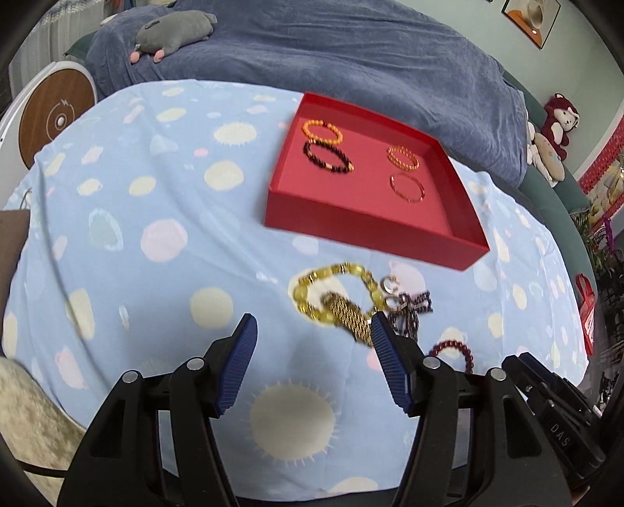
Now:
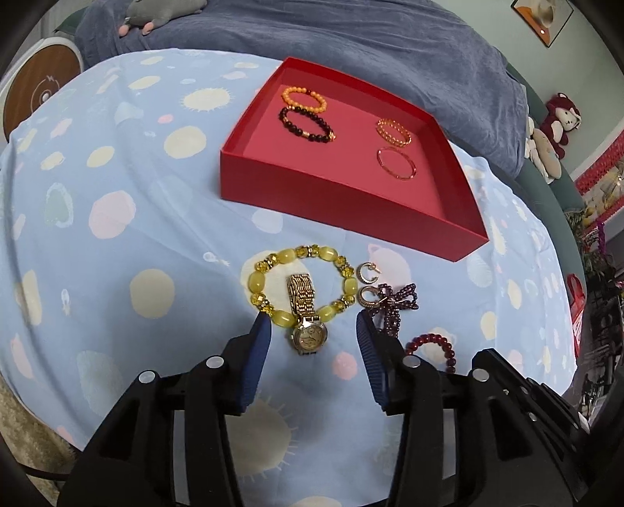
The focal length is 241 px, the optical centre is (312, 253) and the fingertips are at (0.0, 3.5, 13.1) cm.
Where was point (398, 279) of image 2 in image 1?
[415, 288]
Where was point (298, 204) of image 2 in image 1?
[330, 229]
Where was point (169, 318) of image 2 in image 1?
[229, 328]
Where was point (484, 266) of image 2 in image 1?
[490, 273]
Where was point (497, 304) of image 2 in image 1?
[503, 305]
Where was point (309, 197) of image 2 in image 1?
[341, 224]
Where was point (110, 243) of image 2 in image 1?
[166, 266]
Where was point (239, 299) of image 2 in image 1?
[288, 309]
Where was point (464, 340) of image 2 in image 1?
[474, 339]
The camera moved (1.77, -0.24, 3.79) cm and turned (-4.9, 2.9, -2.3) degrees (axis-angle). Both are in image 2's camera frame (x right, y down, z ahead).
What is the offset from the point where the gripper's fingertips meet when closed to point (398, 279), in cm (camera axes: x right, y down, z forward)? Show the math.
Match in image 1: (415, 288)
Lens distortion: small
Corrected for the turn = (415, 288) rotated by (4.9, -2.9, 2.3) degrees = (399, 270)
Shift in y = 270 - 279 = -9 px, too small to triangulate
Depth by eye ≈ 19.2 cm
Right of the camera ≈ 7.2 cm
Down from the camera ≈ 2.1 cm
From the fingertips = (right, down, depth) - fingertips = (7.2, 2.1, 19.2) - (0.0, 3.5, 13.1) = (7.2, -1.4, 6.1) cm
Would the fingertips close on that exact spot? no
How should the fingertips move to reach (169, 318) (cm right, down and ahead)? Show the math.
Match in image 1: (229, 328)
Lens distortion: too large to triangulate
Depth by eye ≈ 12.6 cm
Right of the camera ≈ -8.8 cm
Down from the camera ≈ 4.0 cm
From the fingertips = (right, down, depth) - fingertips = (-8.8, 4.0, 12.6) - (0.0, 3.5, 13.1) = (-8.8, 0.5, -0.5) cm
Would the fingertips close on that exact spot? no
